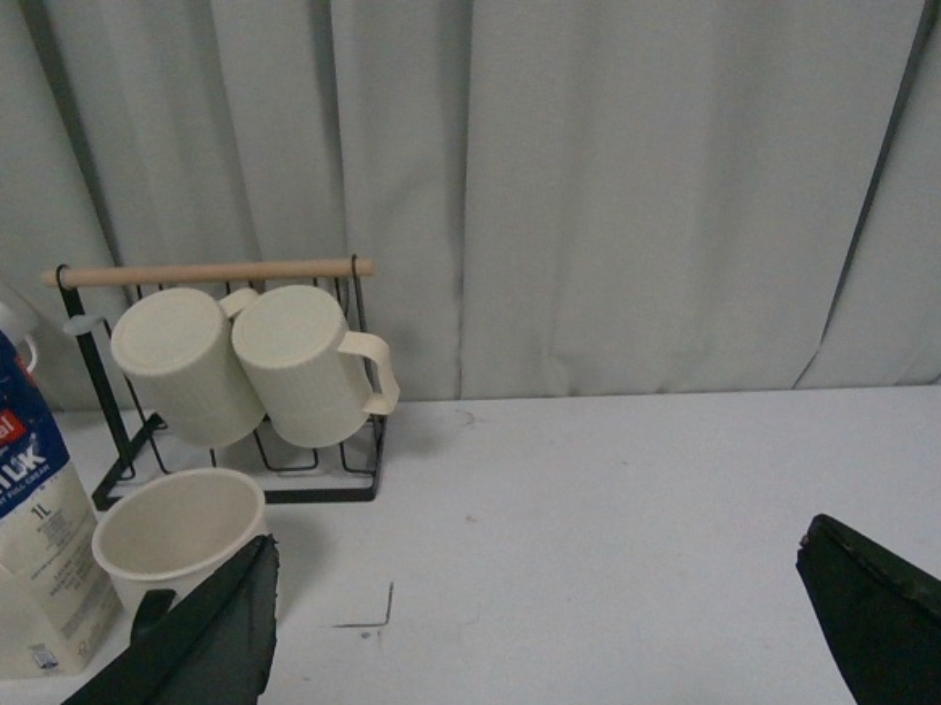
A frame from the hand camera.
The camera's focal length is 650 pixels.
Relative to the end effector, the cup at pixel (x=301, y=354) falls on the left.
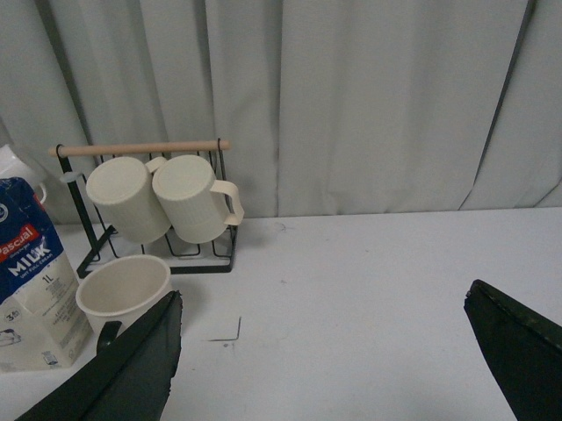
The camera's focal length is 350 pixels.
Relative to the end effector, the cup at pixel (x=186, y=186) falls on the left.
